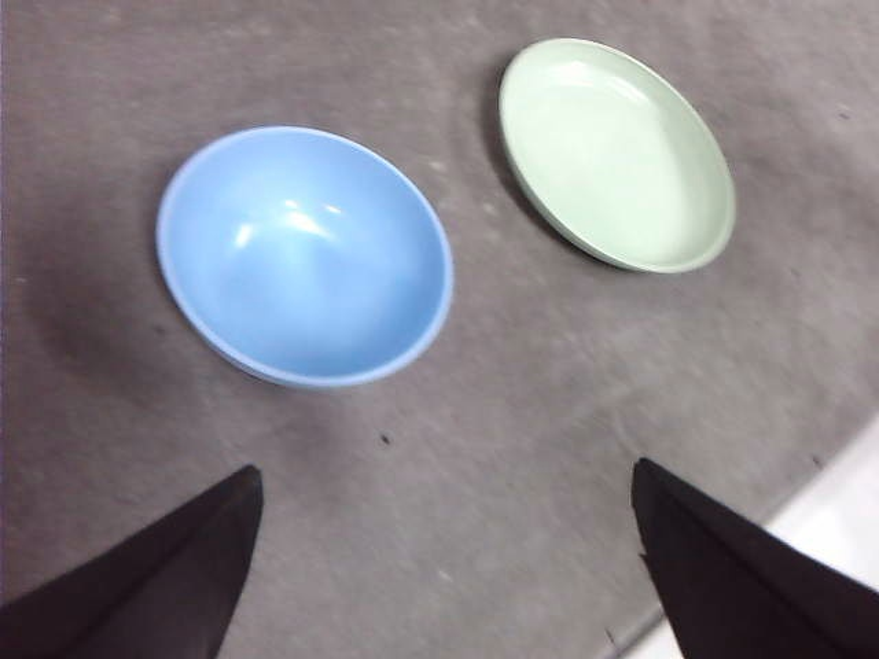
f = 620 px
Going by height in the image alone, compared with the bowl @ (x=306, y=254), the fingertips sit lower.
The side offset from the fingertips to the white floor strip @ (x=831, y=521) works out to 10.3in right.
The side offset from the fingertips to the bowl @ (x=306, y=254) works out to 3.1in left.
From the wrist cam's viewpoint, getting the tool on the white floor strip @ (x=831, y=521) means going down.
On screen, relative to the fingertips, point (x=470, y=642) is lower.
